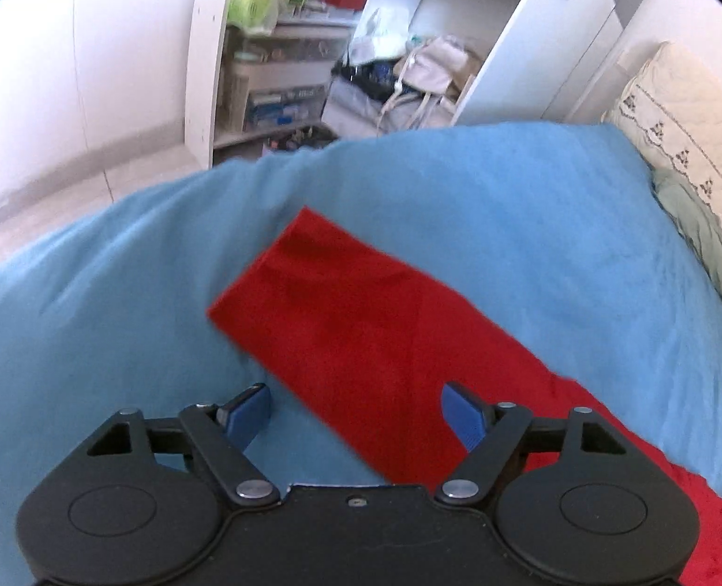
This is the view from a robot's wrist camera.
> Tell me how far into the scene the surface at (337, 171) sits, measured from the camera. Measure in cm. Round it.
roughly 23 cm
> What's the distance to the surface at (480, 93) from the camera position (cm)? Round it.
roughly 62 cm
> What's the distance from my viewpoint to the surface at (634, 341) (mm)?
roughly 284 mm
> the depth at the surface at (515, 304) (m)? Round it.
roughly 0.23 m
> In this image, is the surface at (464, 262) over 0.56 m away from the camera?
no
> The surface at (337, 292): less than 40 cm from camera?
yes
